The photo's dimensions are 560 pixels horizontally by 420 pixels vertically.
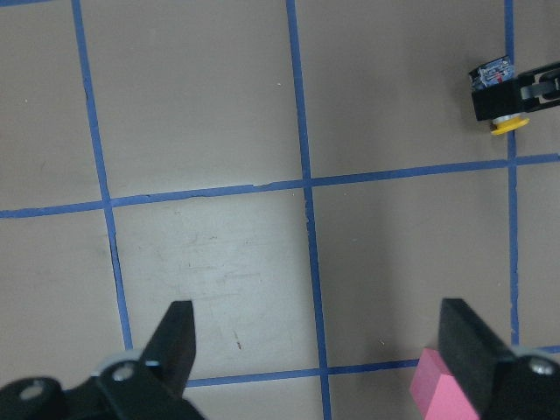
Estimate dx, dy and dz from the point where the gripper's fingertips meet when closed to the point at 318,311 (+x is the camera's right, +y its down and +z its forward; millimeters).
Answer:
(27, 87, 341)

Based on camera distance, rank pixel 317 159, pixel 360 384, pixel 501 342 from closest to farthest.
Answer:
pixel 501 342, pixel 317 159, pixel 360 384

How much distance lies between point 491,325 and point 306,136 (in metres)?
0.32

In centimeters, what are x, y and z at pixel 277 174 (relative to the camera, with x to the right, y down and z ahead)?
(-1.1, -3.9, 47.7)

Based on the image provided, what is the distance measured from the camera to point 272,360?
1.671 feet

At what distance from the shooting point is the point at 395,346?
50.6 centimetres

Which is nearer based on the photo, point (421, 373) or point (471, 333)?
point (471, 333)

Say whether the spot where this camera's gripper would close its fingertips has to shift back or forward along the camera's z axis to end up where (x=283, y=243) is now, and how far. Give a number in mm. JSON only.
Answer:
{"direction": "forward", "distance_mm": 329}

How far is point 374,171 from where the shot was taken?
47.5 cm

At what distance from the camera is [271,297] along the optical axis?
0.50m

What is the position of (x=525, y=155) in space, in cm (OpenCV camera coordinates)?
(27.6, -6.1, 47.2)

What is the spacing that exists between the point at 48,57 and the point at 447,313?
0.50m

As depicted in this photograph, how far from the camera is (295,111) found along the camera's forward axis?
0.47 metres

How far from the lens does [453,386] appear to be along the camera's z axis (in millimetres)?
440

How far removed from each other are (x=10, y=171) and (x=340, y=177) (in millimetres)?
388

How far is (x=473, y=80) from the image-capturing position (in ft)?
1.49

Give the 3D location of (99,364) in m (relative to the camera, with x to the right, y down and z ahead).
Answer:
(-0.236, 0.196, 0.511)

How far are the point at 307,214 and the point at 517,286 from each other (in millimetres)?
269

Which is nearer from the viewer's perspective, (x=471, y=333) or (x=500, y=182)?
(x=471, y=333)

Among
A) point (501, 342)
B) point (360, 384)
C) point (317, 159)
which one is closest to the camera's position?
point (501, 342)

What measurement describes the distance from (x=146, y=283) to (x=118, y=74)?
9.69 inches

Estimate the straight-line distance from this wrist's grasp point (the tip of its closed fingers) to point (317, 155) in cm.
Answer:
33.0

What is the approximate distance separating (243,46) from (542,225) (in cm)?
40.6

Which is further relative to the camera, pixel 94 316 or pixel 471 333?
pixel 94 316

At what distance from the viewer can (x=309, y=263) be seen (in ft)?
1.61

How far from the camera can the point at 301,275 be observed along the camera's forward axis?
0.49m

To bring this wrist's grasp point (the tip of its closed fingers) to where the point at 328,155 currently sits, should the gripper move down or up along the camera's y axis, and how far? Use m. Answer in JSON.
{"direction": "up", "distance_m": 0.100}
